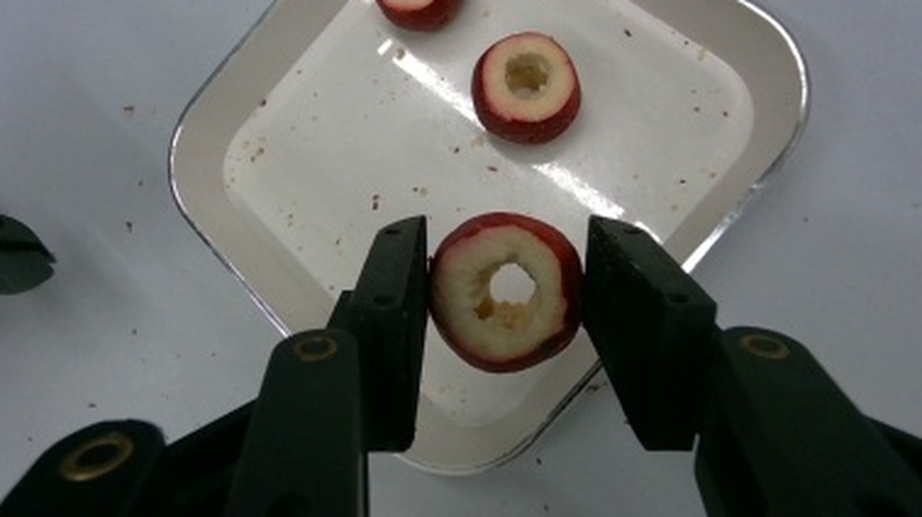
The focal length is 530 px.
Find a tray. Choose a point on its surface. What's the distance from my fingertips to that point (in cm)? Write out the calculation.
Where the fingertips would meet: pixel (504, 254), depth ≈ 11.2 cm
Tray: pixel (332, 145), depth ≈ 17.7 cm
Forward = object depth − fingertip depth = 17.7 − 11.2 = 6.5 cm
Right of the fingertips ≈ -5.2 cm
Down from the fingertips ≈ -3.3 cm
Total distance = √(forward² + right² + down²) = √(6.5² + (-5.2)² + (-3.3)²) = 9.0 cm
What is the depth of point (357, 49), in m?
0.18
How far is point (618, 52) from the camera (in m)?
0.16
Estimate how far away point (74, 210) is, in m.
0.20
